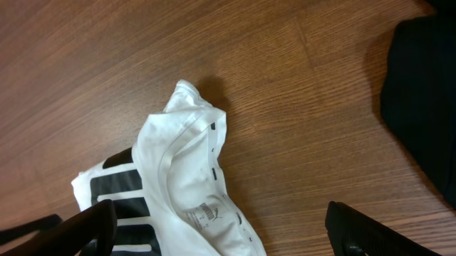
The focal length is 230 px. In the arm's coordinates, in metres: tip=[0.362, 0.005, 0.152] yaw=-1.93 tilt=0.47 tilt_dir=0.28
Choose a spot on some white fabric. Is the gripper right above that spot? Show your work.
White fabric: pixel (200, 224)
Spot straight below the gripper: (270, 151)
Offset right in the image ≈ -0.063 m
Offset up in the image ≈ -0.069 m
Image right, in the arm's axes = (cos(yaw), sin(yaw)) = (cos(-1.93), sin(-1.93)) = (-0.352, -0.936)
Image up, in the arm's axes = (-sin(yaw), cos(yaw)) = (0.936, -0.352)
Move = offset right · image right + offset up · image up = -0.063 · (-0.352, -0.936) + (-0.069) · (0.936, -0.352) = (-0.042, 0.083) m
New position = tip + move = (0.362, 0.005) + (-0.042, 0.083) = (0.320, 0.088) m
Length of the move = √((-0.042)² + 0.083²) = 0.093 m
Lined up (within 0.02 m)? 0.093 ≥ 0.02, so no
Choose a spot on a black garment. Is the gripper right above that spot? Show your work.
Black garment: pixel (418, 92)
Spot straight below the gripper: (270, 151)
Offset right in the image ≈ 0.127 m
Offset up in the image ≈ 0.060 m
Image right, in the arm's axes = (cos(yaw), sin(yaw)) = (cos(-1.93), sin(-1.93)) = (-0.352, -0.936)
Image up, in the arm's axes = (-sin(yaw), cos(yaw)) = (0.936, -0.352)
Move = offset right · image right + offset up · image up = 0.127 · (-0.352, -0.936) + 0.060 · (0.936, -0.352) = (0.011, -0.140) m
New position = tip + move = (0.362, 0.005) + (0.011, -0.140) = (0.373, -0.135) m
Length of the move = √(0.011² + (-0.140)²) = 0.140 m
Lined up (within 0.02 m)? 0.140 ≥ 0.02, so no
